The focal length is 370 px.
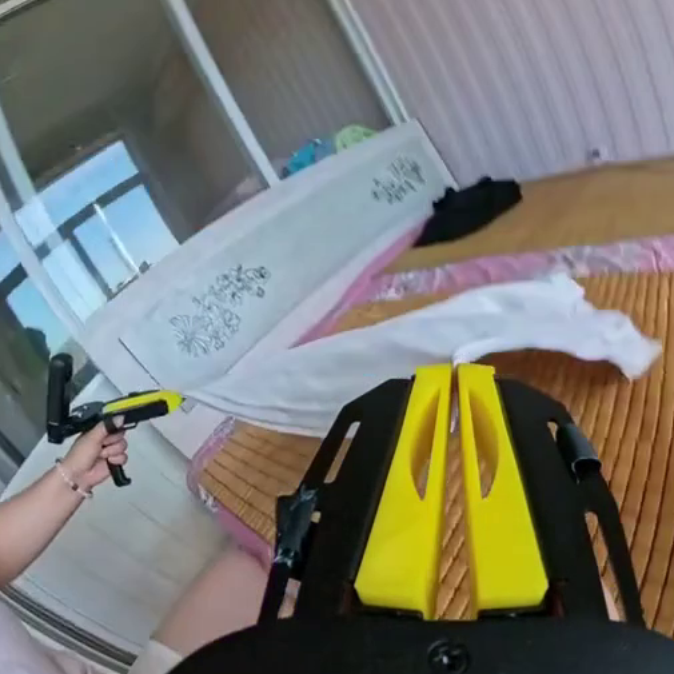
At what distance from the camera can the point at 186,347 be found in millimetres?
1271

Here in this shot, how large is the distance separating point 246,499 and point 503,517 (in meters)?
0.876

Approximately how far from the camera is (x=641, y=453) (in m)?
0.360

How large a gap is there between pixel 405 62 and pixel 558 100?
0.856 m

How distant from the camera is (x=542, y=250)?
973mm

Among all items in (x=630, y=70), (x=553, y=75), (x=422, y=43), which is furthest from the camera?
(x=422, y=43)

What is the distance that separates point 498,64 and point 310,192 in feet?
3.612

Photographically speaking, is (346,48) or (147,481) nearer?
(147,481)

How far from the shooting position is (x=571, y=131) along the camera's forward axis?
1.396 metres

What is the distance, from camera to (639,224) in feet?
2.578

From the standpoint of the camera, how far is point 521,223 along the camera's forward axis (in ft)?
4.019

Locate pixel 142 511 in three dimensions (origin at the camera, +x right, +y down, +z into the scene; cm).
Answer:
(-76.6, 61.5, 125.8)

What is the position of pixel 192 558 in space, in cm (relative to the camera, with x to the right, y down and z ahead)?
(-62.7, 84.5, 132.4)

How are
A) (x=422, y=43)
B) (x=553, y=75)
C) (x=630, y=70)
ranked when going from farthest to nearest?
(x=422, y=43)
(x=553, y=75)
(x=630, y=70)

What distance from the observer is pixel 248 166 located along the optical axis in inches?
60.22

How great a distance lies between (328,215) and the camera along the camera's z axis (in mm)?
1589

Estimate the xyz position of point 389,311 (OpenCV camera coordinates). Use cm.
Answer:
(16.3, -8.2, 119.0)

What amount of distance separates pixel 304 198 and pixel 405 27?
113.4 centimetres

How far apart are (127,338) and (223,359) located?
338mm

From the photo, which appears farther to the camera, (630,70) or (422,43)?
(422,43)

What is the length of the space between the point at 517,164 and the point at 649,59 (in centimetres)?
86.6

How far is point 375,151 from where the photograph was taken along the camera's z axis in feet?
5.722

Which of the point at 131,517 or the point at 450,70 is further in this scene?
the point at 450,70
